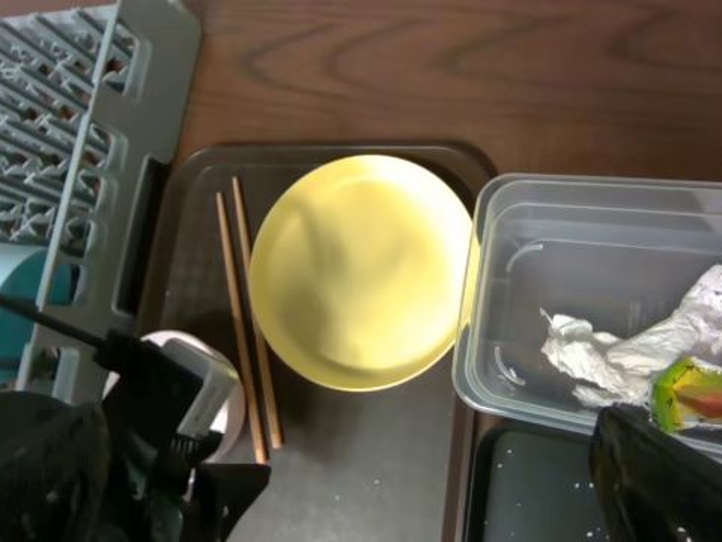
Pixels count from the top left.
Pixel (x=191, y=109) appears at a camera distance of 48 centimeters.
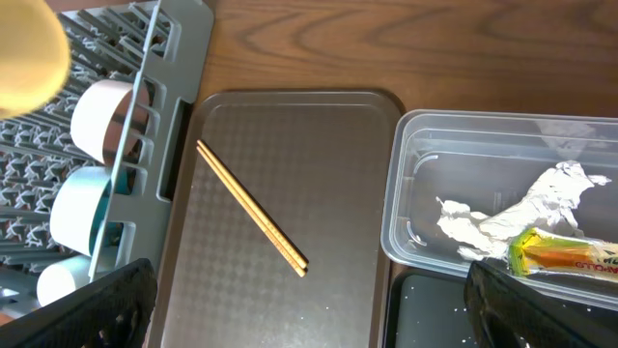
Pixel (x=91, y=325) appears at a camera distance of 7 centimeters.
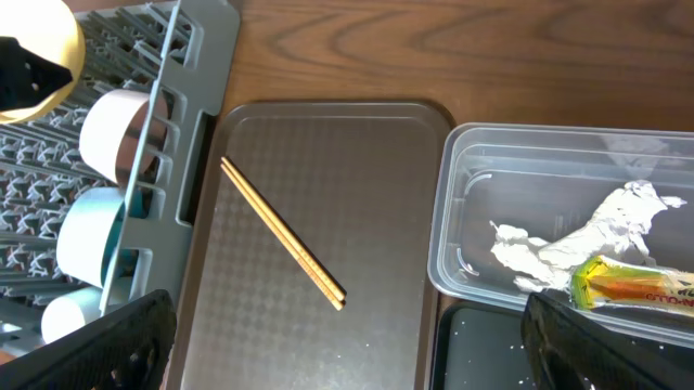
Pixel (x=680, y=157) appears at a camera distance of 27 centimeters.
